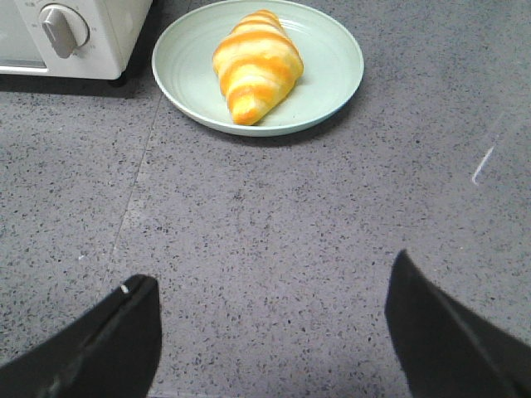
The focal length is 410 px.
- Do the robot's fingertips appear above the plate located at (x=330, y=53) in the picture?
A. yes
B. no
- B. no
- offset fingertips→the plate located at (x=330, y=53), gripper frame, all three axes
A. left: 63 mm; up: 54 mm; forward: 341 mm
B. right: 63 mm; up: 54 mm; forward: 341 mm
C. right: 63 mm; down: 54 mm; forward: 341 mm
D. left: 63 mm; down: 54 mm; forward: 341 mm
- B. right: 63 mm; up: 54 mm; forward: 341 mm
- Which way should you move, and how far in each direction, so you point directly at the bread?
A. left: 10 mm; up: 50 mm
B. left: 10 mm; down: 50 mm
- A. left: 10 mm; up: 50 mm
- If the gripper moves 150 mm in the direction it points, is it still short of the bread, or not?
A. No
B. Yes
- B. Yes
